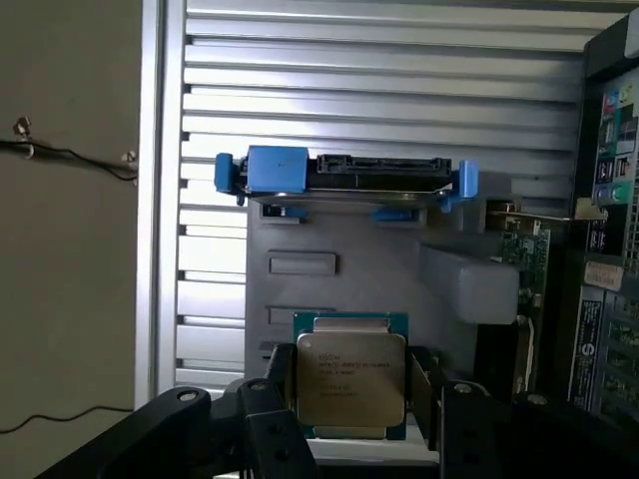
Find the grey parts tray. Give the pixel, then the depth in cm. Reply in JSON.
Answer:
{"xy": [400, 270], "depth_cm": 32.1}

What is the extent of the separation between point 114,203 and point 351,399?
117.3cm

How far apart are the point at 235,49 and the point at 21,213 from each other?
3.818 ft

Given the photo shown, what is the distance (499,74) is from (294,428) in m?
0.328

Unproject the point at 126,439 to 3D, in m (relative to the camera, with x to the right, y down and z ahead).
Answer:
(-0.038, 0.039, 0.078)

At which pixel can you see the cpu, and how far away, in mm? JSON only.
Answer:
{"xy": [348, 383], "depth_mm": 136}

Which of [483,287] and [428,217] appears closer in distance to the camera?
[483,287]

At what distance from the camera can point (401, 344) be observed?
0.447ft

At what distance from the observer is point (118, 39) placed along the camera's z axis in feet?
3.595

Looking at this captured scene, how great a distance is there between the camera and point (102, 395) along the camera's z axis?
1.171 meters

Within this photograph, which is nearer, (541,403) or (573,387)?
(541,403)

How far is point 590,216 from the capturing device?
0.656ft

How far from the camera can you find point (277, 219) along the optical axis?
29.0 cm

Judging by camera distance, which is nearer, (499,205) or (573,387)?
(499,205)

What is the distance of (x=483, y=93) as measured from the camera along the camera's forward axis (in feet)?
1.034

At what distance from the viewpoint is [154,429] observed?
82 millimetres

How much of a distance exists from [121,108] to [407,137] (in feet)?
3.456

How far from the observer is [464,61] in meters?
0.314

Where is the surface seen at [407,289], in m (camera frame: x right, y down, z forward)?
(0.073, 0.038, 0.322)
